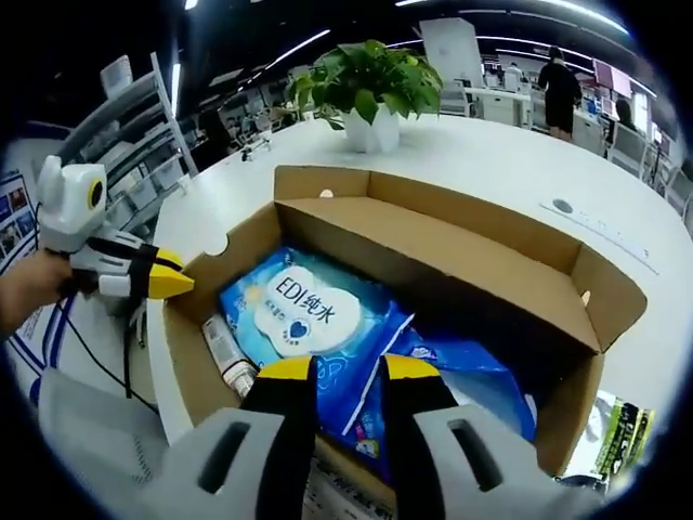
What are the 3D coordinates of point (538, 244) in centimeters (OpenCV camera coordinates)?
(19.9, -1.2, 17.5)

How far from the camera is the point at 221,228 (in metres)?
0.435

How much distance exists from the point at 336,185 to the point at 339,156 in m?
0.340

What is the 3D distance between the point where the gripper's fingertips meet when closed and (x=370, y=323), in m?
0.027

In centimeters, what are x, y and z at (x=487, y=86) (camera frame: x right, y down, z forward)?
(303.1, -365.9, 316.7)

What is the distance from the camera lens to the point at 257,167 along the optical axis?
74.4 centimetres

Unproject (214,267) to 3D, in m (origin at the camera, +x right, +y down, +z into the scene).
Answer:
(-0.132, 0.011, 0.201)

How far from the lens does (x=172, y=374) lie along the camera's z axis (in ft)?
0.621

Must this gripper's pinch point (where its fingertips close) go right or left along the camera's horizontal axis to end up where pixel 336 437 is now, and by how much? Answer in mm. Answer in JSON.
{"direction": "left", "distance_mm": 18}

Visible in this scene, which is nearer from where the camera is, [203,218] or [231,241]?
[231,241]

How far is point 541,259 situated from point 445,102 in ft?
10.683

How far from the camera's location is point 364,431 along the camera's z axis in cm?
9.9

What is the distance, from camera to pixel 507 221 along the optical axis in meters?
0.198

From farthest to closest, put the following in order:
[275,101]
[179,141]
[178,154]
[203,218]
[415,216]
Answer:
[275,101] → [178,154] → [179,141] → [203,218] → [415,216]

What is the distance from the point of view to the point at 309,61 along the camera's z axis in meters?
4.510

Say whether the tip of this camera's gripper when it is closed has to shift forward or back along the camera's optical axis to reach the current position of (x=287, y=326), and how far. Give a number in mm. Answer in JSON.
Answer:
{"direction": "forward", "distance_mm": 45}

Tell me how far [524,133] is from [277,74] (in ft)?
21.758

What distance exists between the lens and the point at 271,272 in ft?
0.761

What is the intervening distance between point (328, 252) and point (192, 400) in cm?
15.8

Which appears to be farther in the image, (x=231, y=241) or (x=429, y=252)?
(x=231, y=241)

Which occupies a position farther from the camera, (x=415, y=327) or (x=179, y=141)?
(x=179, y=141)

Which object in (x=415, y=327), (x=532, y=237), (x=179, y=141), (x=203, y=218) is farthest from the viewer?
(x=179, y=141)

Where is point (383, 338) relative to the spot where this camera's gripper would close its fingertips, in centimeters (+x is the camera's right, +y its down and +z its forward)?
(1.2, -0.4, 0.7)

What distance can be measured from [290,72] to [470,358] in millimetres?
7102

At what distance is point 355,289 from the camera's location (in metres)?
0.178

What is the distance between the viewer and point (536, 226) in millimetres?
174

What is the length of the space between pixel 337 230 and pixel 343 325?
0.070 metres
